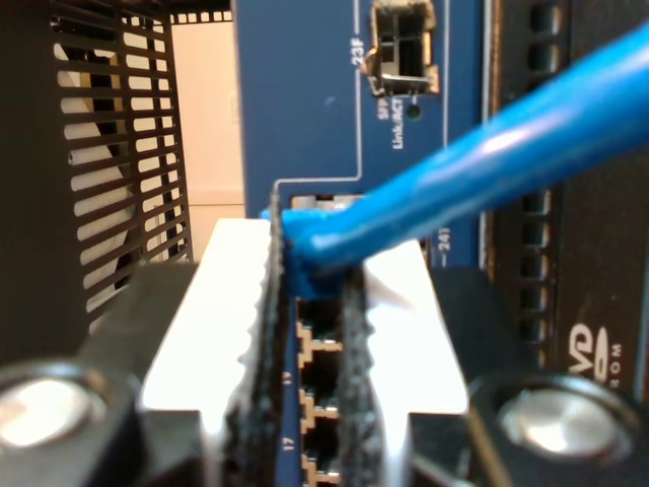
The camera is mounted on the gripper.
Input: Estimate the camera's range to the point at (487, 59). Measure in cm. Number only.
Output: 11.0
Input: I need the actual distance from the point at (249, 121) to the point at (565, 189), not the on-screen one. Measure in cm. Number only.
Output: 5.9
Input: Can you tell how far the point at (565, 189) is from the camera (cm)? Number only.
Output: 10.6
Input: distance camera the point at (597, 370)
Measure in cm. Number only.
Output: 11.0
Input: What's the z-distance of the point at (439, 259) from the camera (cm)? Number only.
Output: 12.2
